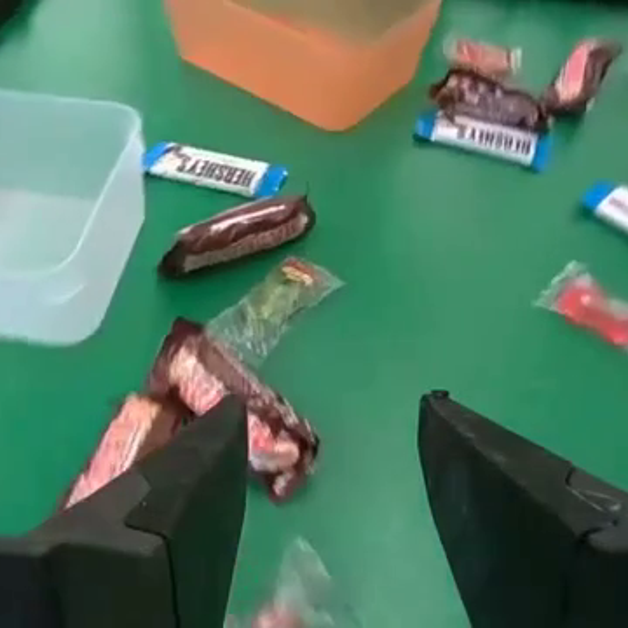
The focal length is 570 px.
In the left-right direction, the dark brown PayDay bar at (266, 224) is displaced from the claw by 0.8 in left.
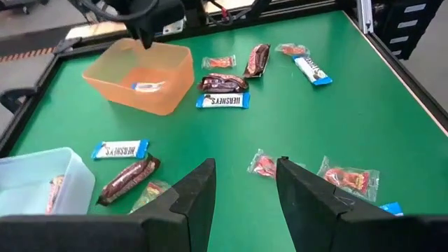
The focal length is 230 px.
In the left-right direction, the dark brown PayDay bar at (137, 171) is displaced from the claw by 5.3 in left.
